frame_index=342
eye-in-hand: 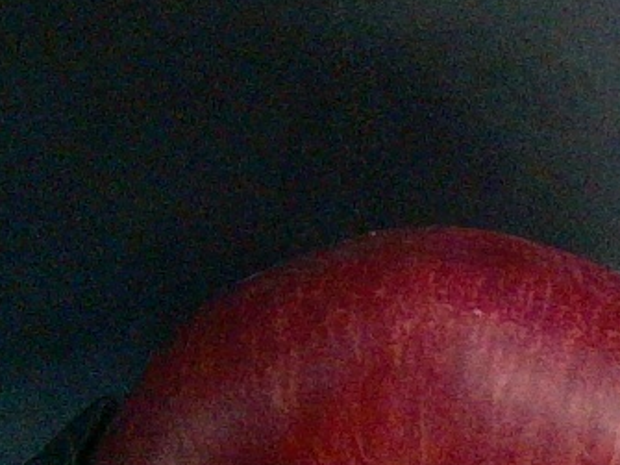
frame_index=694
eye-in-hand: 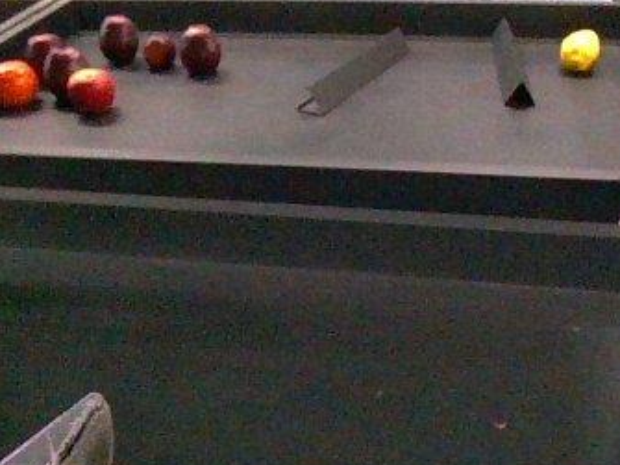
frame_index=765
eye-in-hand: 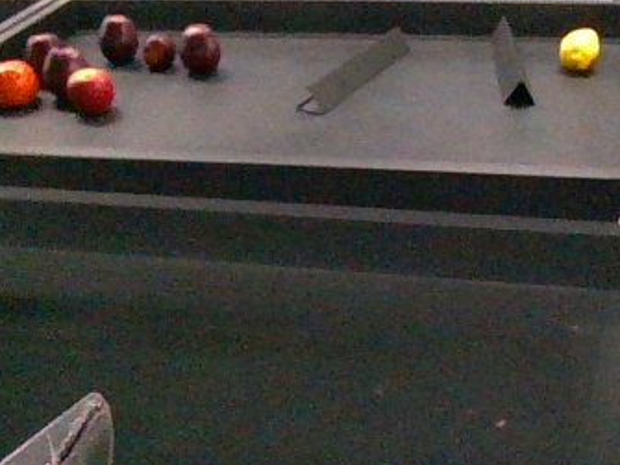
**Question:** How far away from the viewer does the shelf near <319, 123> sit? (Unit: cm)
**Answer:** ~116.8 cm

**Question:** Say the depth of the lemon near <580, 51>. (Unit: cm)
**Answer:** ~128.1 cm

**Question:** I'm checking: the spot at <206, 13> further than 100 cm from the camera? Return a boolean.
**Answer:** true

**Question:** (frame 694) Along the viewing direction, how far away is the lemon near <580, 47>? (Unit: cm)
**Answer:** ~128.1 cm

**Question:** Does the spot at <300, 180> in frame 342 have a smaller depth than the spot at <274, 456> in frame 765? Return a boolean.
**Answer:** true

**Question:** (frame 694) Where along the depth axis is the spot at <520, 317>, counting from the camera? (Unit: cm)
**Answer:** ~74.5 cm

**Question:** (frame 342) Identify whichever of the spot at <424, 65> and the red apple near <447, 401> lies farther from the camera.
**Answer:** the spot at <424, 65>

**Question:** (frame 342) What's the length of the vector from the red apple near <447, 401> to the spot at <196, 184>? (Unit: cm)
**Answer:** ~7.4 cm

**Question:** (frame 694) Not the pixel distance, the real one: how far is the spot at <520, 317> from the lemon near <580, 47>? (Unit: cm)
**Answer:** ~72.5 cm

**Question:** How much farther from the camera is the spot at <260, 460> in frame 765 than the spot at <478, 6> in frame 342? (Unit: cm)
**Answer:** 48.6 cm

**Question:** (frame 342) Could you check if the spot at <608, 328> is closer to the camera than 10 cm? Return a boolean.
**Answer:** true

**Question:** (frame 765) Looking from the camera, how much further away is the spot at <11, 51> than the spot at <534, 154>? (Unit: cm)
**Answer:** ~40.1 cm

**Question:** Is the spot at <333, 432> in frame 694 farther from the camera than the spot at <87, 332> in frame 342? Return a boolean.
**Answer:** true

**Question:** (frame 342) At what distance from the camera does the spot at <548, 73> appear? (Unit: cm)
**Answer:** ~11.9 cm

